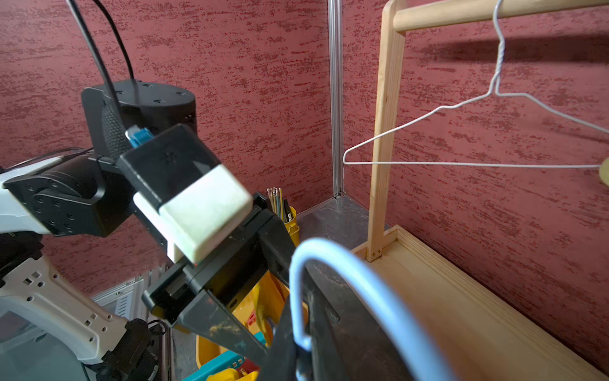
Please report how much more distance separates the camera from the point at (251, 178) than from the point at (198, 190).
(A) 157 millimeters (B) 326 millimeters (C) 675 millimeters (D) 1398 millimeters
(C)
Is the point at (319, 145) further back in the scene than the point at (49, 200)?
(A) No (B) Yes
(B)
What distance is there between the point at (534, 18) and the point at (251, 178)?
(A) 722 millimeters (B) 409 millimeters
(A)
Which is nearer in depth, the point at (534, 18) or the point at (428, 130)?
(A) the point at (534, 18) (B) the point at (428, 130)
(A)
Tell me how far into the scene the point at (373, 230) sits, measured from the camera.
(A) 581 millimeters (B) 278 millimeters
(A)
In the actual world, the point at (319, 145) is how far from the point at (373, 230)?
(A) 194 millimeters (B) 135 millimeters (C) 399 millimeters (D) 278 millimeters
(C)
